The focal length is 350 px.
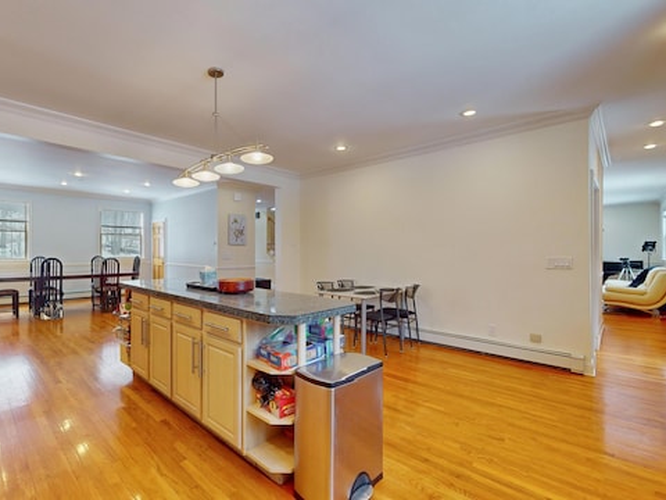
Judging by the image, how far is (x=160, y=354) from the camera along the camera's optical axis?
2607mm

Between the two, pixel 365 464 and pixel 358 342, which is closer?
pixel 365 464

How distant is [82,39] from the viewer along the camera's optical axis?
213cm

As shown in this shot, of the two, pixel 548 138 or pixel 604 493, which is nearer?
pixel 604 493

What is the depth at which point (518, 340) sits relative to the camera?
417 cm

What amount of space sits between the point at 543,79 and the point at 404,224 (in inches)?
91.1

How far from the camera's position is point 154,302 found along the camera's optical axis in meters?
2.66

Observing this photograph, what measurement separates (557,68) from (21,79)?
4.17 m

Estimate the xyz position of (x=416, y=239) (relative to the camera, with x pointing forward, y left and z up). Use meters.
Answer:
(4.93, -1.08, 0.14)

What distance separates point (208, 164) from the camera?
312cm

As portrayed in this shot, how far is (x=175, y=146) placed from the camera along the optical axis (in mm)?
4310

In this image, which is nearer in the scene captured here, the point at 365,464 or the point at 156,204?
the point at 365,464

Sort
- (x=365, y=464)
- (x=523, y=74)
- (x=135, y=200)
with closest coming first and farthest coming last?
(x=365, y=464), (x=523, y=74), (x=135, y=200)

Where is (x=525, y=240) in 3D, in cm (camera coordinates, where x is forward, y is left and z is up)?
(413, -203, 10)

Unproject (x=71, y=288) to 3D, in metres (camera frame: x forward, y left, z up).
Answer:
(7.54, 6.10, -0.89)

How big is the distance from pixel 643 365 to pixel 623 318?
3361 mm

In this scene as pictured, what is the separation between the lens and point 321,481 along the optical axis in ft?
5.40

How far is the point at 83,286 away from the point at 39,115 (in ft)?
19.6

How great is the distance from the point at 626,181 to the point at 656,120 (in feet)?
13.9

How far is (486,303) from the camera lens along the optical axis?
4.39m

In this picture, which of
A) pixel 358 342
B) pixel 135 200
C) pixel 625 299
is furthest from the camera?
pixel 135 200

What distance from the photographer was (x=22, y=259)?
6.88 m

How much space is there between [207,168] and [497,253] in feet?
10.9
